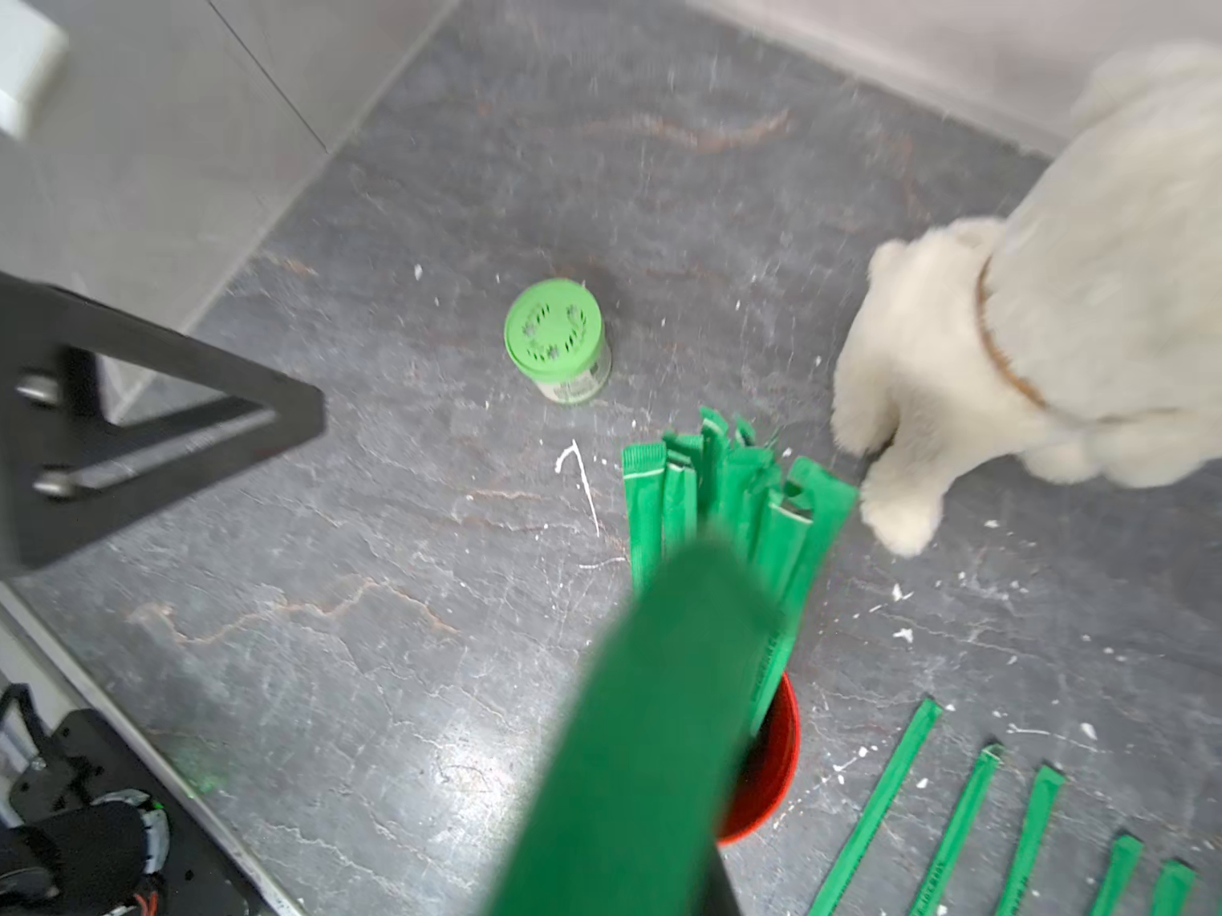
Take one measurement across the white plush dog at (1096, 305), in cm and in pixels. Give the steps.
Physical size: about 12.2 cm
Edge pixels: (1045, 172), (1165, 483)
Size in the image = sqrt((1165 - 1045)^2 + (483 - 172)^2) = 333 px
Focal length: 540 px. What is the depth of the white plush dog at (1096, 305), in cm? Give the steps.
Distance = focal length * physical size / size in the image = 540 * 12.2 / 333 = 19.8 cm
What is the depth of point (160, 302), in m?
0.479
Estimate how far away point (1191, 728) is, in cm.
31.5
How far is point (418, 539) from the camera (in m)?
0.393
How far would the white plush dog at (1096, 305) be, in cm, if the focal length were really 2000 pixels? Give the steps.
Distance = focal length * physical size / size in the image = 2000 * 12.2 / 333 = 73.3 cm
